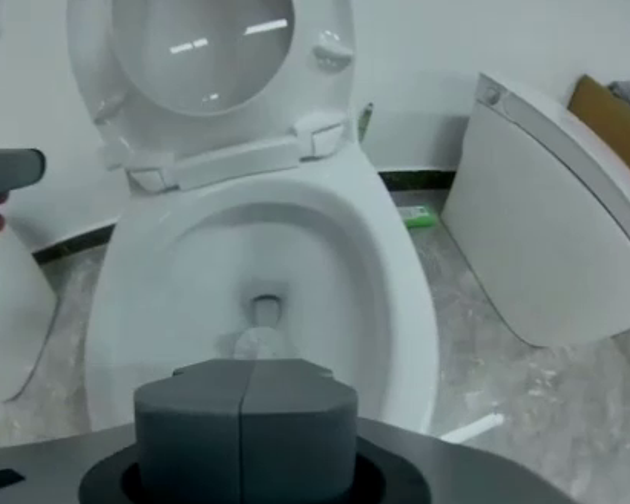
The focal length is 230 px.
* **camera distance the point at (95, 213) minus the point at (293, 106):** 0.353 m.
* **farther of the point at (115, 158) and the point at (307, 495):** The point at (115, 158).
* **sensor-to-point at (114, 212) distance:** 0.675 m.
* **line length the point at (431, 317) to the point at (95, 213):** 1.049 m.
